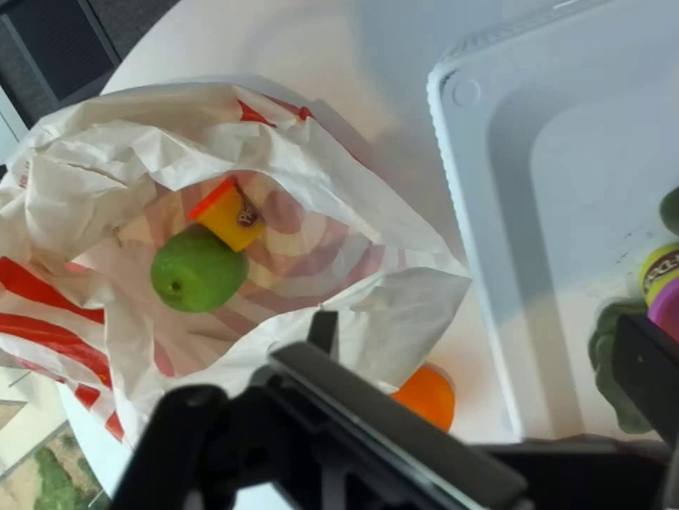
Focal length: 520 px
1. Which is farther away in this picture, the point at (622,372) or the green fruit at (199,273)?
green fruit at (199,273)
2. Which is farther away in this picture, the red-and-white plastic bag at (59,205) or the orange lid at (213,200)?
orange lid
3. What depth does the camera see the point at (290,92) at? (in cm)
45
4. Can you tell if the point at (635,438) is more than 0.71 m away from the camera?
Nope.
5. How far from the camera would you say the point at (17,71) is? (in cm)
143
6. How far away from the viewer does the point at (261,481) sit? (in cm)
11
